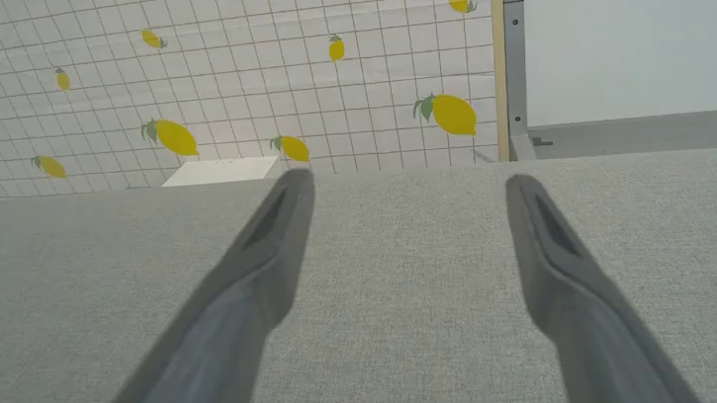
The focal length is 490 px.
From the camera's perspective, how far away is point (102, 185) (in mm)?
1186

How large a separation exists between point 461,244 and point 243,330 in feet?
0.886

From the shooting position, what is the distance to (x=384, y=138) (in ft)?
3.205

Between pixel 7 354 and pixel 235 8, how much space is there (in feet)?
2.351

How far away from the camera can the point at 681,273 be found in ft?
0.910

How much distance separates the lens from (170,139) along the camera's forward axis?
107.5cm

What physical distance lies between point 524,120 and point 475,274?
33.87 inches

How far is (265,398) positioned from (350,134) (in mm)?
762

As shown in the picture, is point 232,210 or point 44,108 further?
point 44,108

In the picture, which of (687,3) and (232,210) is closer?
(232,210)

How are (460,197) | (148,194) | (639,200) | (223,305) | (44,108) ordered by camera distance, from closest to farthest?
(223,305) → (639,200) → (460,197) → (148,194) → (44,108)

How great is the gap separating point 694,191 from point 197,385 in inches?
15.18

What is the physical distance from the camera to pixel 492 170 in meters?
0.436

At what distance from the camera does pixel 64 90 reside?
105.2cm

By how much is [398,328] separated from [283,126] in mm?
777

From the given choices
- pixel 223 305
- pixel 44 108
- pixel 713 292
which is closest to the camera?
pixel 223 305

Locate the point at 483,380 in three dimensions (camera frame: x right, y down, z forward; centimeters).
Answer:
(6.1, 8.6, 24.6)

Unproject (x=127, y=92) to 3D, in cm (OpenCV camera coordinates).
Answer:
(-47.8, -22.8, 102.7)

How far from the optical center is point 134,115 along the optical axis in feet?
3.465

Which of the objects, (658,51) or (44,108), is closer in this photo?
(658,51)

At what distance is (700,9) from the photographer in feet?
2.933

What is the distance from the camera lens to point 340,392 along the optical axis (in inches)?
10.07

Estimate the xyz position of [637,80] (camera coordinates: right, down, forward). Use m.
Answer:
(0.606, -0.260, 0.995)
